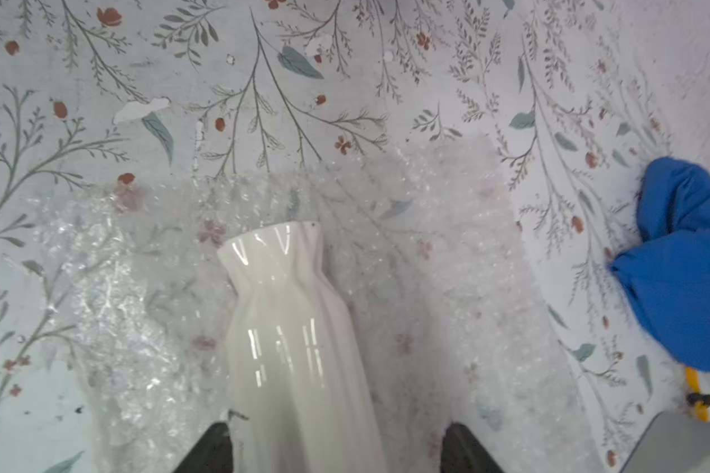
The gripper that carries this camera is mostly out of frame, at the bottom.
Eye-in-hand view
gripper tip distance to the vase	6.4 cm
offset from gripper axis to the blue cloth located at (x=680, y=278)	right 29.3 cm, then down 8.9 cm
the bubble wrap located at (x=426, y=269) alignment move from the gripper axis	right 5.9 cm, then down 4.9 cm
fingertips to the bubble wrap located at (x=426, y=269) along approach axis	16.0 cm
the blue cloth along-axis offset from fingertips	21.3 cm
